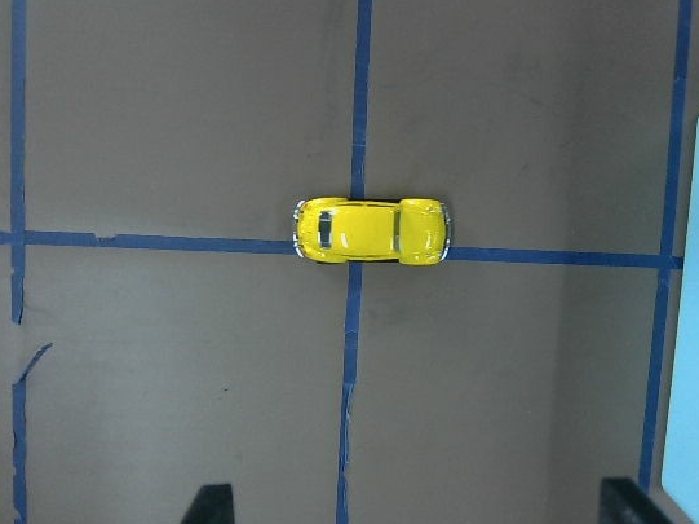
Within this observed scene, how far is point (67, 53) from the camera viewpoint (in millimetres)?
429

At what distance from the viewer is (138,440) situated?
0.455m

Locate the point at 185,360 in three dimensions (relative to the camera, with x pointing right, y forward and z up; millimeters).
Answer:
(-123, 451, -74)

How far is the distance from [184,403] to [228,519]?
1.089 feet

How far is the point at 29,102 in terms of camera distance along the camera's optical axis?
43.2 cm

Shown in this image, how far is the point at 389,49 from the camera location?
0.432 metres

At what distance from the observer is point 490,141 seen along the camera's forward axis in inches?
17.32

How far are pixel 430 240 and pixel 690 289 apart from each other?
20.1 cm

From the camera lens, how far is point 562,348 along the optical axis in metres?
0.455

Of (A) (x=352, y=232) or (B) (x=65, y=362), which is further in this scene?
(B) (x=65, y=362)

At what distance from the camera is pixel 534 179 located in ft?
1.453

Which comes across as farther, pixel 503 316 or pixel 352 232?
pixel 503 316

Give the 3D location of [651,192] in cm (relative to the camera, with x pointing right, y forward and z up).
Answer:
(22.7, 44.5, 5.2)

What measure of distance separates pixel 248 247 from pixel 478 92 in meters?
0.202

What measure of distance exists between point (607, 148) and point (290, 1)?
253 mm

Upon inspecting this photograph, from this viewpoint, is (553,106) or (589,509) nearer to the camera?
(553,106)

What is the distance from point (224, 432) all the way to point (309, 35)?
299 mm

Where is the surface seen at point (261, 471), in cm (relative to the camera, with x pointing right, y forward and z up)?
(-6.8, 46.0, -16.1)

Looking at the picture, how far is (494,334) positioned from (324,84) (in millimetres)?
223

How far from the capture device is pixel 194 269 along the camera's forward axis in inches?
17.51

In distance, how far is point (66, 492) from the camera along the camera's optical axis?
0.458m
